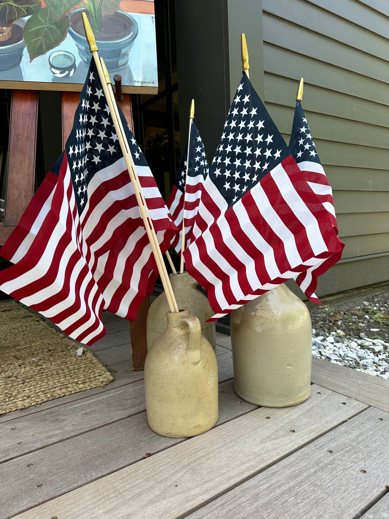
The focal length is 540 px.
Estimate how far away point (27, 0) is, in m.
1.318
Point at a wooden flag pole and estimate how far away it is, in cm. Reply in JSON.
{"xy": [130, 169], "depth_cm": 98.5}
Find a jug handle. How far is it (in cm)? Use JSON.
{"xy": [193, 338], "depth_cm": 95.4}
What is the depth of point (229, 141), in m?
1.061
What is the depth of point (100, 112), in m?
1.071
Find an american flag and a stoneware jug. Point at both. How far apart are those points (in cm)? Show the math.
American flag: pixel (254, 212), depth: about 98.9 cm
Stoneware jug: pixel (181, 379), depth: about 94.8 cm
Difference across the image: about 32.4 cm
Depth difference = 98.9 - 94.8 = 4.1 cm
Total distance = sqrt(difference across the image^2 + depth difference^2) = sqrt(32.4^2 + 4.1^2) = 32.7 cm
